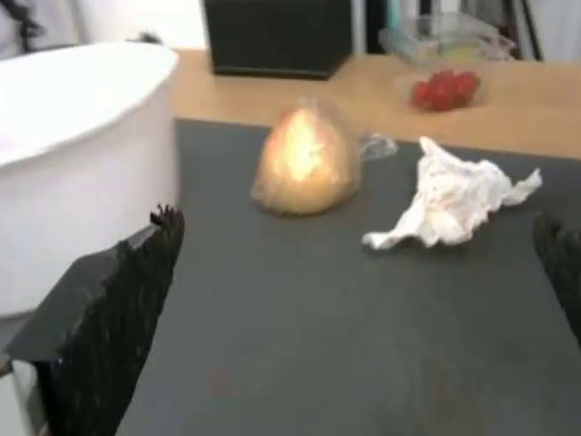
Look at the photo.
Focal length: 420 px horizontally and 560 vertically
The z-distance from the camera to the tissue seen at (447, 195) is 30.9cm.
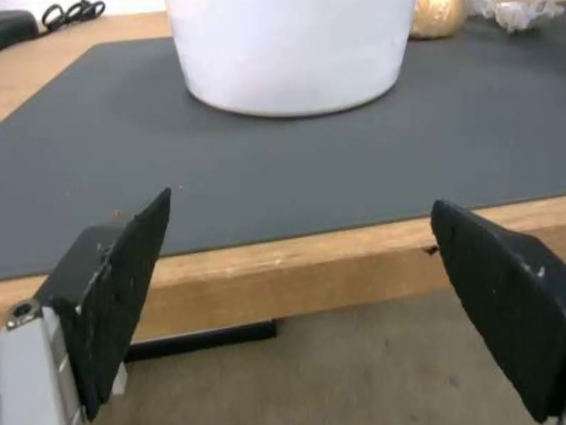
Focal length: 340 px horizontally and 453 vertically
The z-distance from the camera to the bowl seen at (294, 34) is 21.2cm.
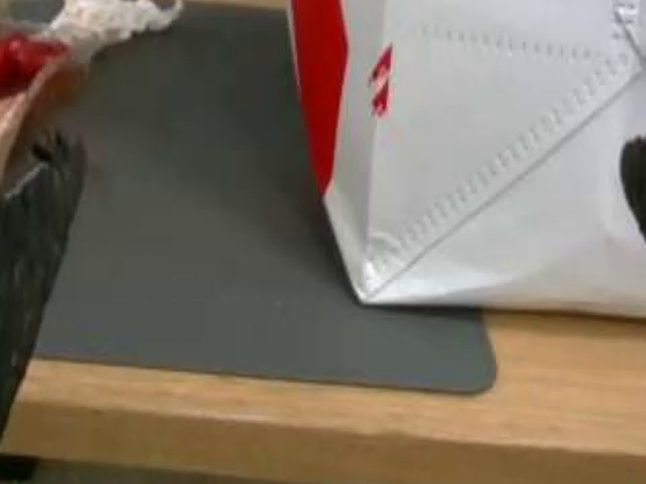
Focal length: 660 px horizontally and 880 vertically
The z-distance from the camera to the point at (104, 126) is 40.3cm.
